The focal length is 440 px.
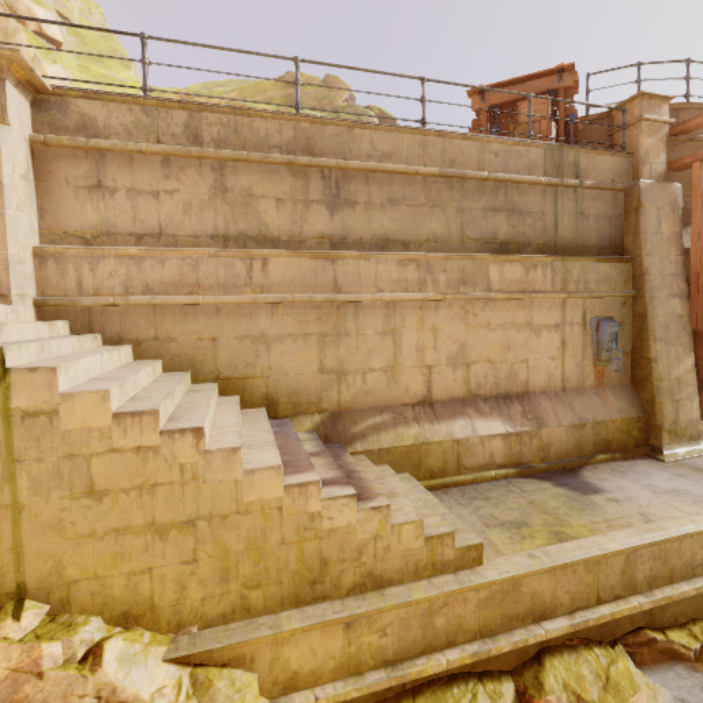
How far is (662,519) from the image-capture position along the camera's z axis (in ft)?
18.5

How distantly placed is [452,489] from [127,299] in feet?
18.2

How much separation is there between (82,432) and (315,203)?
462cm

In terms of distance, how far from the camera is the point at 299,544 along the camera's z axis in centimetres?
426

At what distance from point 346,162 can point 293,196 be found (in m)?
1.00

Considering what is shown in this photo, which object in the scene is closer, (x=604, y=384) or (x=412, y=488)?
(x=412, y=488)

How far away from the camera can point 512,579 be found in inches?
185

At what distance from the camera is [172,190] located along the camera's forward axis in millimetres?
6337

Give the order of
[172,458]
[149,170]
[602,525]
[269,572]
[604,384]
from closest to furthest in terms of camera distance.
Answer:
[172,458] < [269,572] < [602,525] < [149,170] < [604,384]

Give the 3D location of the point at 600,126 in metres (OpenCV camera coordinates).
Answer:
(5.45, -4.94, 9.04)

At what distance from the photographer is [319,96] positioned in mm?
25538

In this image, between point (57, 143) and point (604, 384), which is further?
point (604, 384)

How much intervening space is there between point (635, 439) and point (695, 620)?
3336 millimetres

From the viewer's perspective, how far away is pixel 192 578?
4046mm

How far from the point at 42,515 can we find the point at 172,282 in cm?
342

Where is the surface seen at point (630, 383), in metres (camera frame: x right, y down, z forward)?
(5.62, 0.63, 8.46)

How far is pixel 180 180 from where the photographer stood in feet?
20.8

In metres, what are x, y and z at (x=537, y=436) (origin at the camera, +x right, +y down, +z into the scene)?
(3.27, 1.48, 7.50)

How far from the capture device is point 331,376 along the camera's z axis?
6.93 meters

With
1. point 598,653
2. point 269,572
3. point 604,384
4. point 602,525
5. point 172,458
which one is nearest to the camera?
point 172,458

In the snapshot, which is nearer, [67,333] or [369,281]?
[67,333]

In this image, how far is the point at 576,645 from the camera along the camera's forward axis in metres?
4.96

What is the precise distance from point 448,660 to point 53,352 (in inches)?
196
